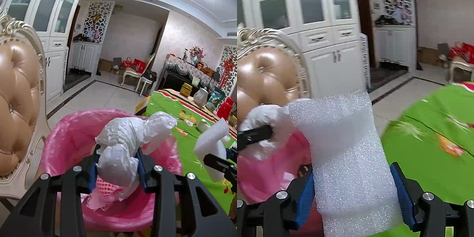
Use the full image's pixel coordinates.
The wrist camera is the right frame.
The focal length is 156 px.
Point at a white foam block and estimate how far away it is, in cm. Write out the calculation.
Location: (347, 158)
Edge pixels: (313, 173), (384, 153)
Size in the image = sqrt((384 - 313)^2 + (173 - 153)^2) = 74 px
Real size: about 5.0 cm
Depth = focal length * real size / size in the image = 156 * 5.0 / 74 = 10.5 cm
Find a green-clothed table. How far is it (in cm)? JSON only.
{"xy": [465, 175], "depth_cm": 19.2}
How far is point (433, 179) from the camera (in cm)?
20.1
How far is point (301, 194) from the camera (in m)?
0.08
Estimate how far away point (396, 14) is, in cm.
256.8
